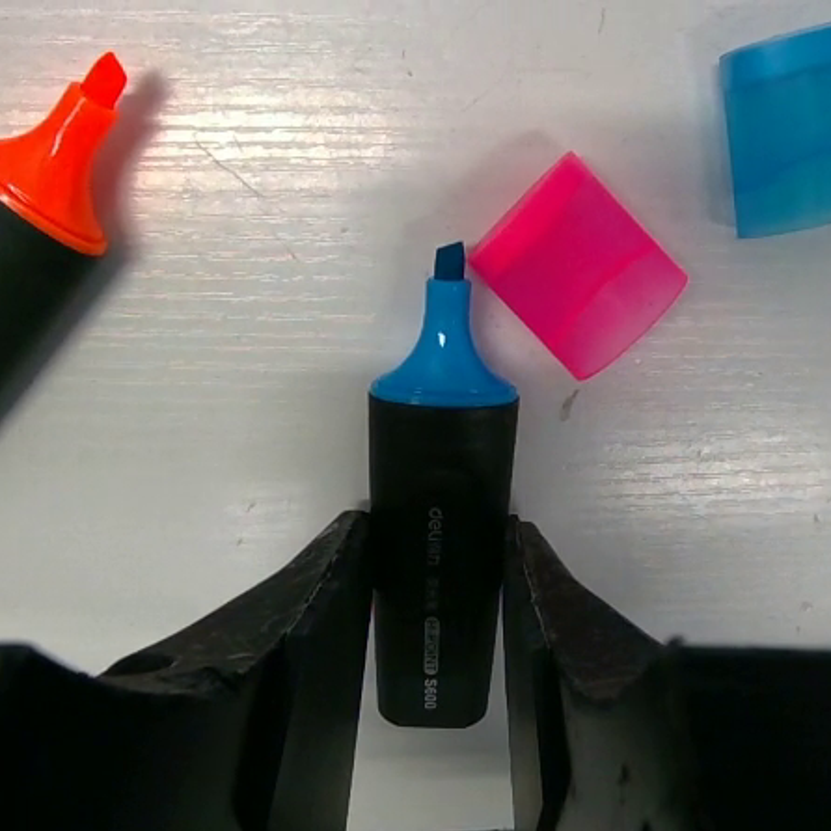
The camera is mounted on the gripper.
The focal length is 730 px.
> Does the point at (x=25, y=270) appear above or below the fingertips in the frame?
Above
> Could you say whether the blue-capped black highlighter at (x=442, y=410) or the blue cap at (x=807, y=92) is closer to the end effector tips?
The blue-capped black highlighter
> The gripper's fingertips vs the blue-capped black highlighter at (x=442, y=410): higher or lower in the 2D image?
Lower
